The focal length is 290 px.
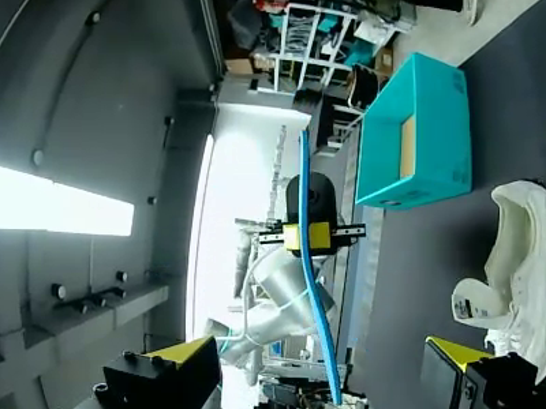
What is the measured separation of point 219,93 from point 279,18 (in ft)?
8.07

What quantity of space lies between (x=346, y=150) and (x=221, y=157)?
3.77m

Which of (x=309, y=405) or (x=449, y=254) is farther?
(x=309, y=405)

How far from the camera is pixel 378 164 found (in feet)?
2.75

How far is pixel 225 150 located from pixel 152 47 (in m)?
2.35

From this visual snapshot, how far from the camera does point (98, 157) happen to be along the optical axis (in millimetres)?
3076

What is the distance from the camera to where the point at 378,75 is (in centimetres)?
164.5

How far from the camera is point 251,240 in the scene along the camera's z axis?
1821 mm

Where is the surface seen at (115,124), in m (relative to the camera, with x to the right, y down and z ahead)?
(-2.113, -1.090, 3.301)

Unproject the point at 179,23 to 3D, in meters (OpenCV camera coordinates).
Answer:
(-1.374, -2.481, 3.231)

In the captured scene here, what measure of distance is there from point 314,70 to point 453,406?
5010 mm

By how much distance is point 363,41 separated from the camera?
3362mm

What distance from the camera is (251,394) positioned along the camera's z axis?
4601 mm

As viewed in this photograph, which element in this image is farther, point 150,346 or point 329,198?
point 150,346

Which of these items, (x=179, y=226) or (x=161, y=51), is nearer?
(x=161, y=51)

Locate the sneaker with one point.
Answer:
(523, 263)

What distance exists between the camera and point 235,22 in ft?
9.51

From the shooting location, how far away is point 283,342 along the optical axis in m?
4.41
